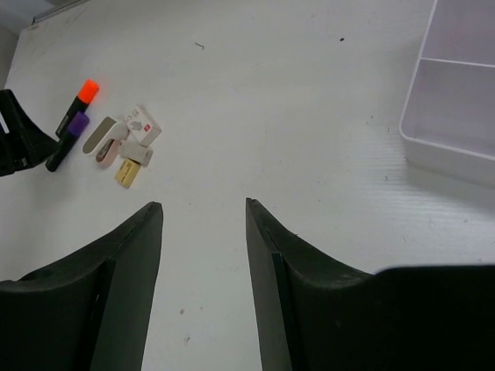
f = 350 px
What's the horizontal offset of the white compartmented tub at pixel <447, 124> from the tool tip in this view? Roughly 18.9 centimeters right.
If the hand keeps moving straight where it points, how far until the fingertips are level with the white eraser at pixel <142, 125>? Roughly 24.4 centimeters.
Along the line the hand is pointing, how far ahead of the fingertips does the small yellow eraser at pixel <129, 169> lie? It's 19.8 centimeters.
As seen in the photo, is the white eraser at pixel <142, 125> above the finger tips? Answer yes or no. Yes.
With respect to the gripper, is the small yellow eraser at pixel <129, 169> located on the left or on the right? I'd say left.
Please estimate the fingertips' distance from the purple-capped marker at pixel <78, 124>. 43.5 centimeters from the fingertips.
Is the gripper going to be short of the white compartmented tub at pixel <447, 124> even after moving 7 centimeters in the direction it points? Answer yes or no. Yes
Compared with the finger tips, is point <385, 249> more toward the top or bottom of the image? Point <385, 249> is closer to the bottom edge than the finger tips.
